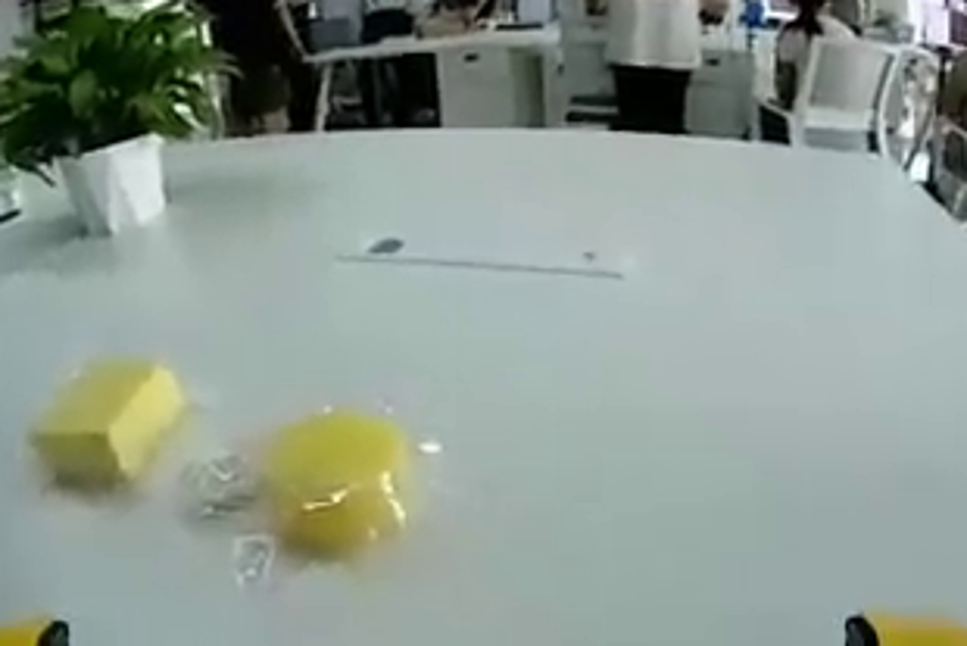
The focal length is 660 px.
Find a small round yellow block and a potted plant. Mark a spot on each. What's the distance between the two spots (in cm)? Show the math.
Small round yellow block: pixel (338, 469), depth ~ 32.3 cm
Potted plant: pixel (110, 85), depth ~ 72.7 cm
Offset across the image ~ 55.8 cm
Depth offset = 72.7 - 32.3 = 40.4 cm
Distance = sqrt(offset across the image**2 + depth offset**2) = sqrt(55.8**2 + 40.4**2) = 68.9 cm
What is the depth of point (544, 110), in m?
3.334
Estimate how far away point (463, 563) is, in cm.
30.9
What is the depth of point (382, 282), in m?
0.602
